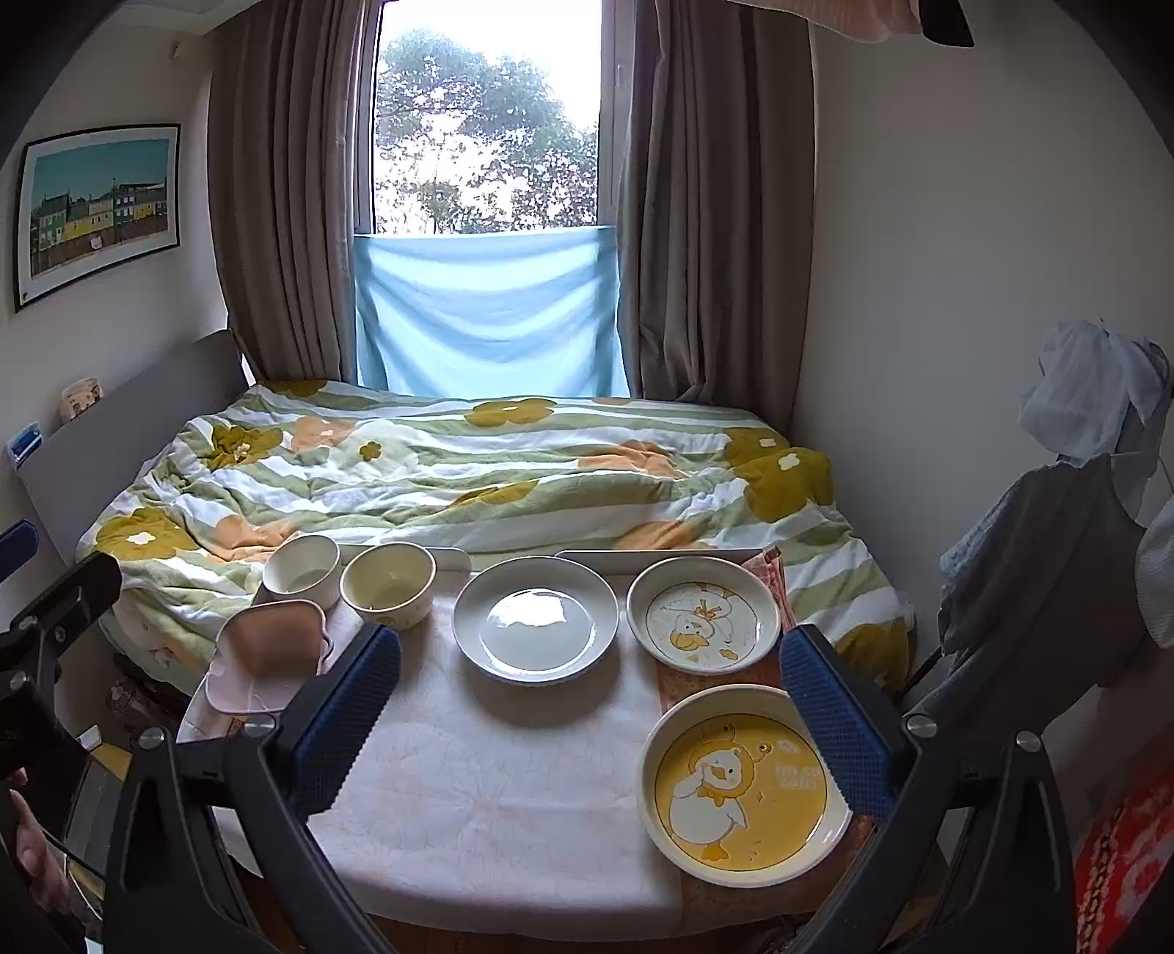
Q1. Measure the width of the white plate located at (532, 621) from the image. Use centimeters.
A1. 18.5 cm.

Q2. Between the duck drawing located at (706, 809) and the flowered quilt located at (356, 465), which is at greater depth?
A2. The flowered quilt.

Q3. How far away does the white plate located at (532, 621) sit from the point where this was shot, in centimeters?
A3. 50.3 cm.

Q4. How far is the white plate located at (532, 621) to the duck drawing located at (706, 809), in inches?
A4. 11.2 in.

